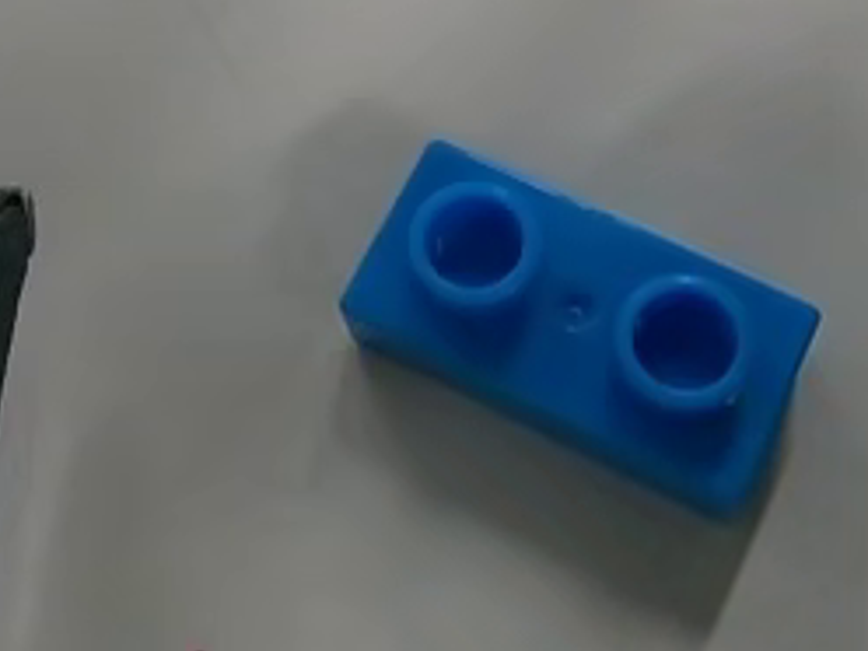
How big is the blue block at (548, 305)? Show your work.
Actual size ≈ 3.1 cm
Opposite edges: (382, 223), (777, 419)
Size in pixels = √((777 − 382)² + (419 − 223)²) = 441 px
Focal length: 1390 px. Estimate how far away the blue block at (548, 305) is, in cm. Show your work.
Distance = focal length × actual size ÷ size in pixels = 1390 × 3.1 ÷ 441 = 9.8 cm
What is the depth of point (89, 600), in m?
0.11
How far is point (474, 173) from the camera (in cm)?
10.4
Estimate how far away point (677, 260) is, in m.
0.10
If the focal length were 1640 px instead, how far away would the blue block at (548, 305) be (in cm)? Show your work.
Distance = focal length × actual size ÷ size in pixels = 1640 × 3.1 ÷ 441 = 11.5 cm
